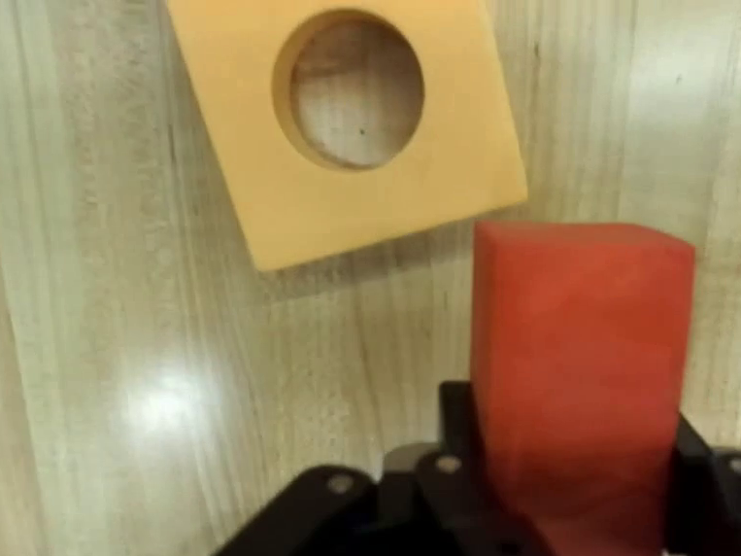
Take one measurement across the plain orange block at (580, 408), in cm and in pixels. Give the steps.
Physical size ≈ 3.8 cm
Edge pixels: (477, 405), (678, 412)
Apparent size = √((678 − 477)² + (412 − 405)²) = 201 px
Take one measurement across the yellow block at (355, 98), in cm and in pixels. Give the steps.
Physical size ≈ 7.4 cm
Edge pixels: (211, 138), (499, 60)
Apparent size = √((499 − 211)² + (138 − 60)²) = 298 px
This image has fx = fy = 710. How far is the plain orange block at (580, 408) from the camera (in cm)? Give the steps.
Depth = focal length × physical size ÷ apparent size = 710 × 3.8 ÷ 201 = 13.4 cm
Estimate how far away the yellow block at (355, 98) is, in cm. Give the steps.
Depth = focal length × physical size ÷ apparent size = 710 × 7.4 ÷ 298 = 17.6 cm
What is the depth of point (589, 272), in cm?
12.8
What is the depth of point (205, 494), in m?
0.238
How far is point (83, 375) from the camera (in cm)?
22.6
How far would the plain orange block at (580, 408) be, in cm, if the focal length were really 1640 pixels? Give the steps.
Depth = focal length × physical size ÷ apparent size = 1640 × 3.8 ÷ 201 = 31.0 cm
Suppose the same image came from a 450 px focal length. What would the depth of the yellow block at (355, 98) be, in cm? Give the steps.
Depth = focal length × physical size ÷ apparent size = 450 × 7.4 ÷ 298 = 11.2 cm
